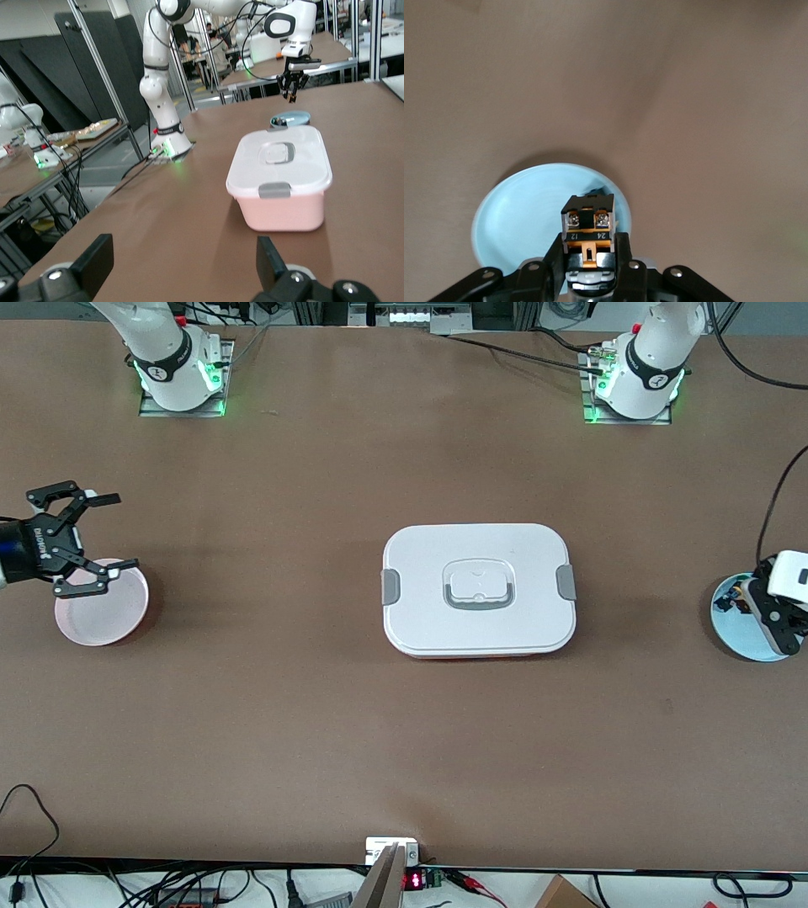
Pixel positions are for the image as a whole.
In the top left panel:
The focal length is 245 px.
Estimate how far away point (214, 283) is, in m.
0.536
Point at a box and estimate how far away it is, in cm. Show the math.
Pixel: (282, 167)
Opposite edges: (226, 177), (332, 177)
Apparent size = 332 - 226 = 106 px
Actual size ≈ 24.0 cm
Depth = focal length * actual size / apparent size = 245 * 24.0 / 106 = 55.5 cm
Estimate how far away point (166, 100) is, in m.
1.081
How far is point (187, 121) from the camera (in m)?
1.665
